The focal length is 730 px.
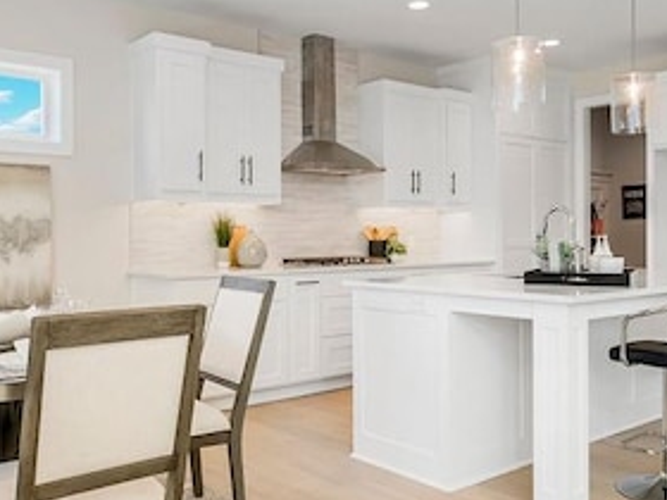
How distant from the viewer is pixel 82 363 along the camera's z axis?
171cm

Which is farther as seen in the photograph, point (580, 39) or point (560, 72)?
point (560, 72)

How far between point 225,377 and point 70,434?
143 centimetres

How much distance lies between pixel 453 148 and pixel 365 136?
902 mm

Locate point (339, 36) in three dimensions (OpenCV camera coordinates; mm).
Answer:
(38, -1732, 5908)

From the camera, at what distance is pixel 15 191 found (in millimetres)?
4340

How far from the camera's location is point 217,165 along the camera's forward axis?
5052 mm

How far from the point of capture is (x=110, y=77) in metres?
4.77

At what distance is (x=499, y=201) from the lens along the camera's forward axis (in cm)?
662

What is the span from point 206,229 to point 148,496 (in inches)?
139

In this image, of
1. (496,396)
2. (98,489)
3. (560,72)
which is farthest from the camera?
(560,72)

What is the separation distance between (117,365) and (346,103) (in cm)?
470

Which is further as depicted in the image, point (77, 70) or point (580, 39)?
point (580, 39)

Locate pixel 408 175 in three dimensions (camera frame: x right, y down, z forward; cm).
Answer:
(63, -65, 634)

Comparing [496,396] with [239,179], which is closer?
[496,396]

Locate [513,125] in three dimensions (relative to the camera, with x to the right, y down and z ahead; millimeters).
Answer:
(1626, -1148, 6749)

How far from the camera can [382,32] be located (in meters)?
5.79

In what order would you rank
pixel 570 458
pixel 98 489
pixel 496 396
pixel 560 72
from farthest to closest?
1. pixel 560 72
2. pixel 496 396
3. pixel 570 458
4. pixel 98 489

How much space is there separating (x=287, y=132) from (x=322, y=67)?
0.58 m

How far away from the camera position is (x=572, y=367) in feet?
9.56

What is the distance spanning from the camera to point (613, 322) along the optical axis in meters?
4.10

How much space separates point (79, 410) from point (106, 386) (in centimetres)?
8

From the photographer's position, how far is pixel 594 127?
324 inches
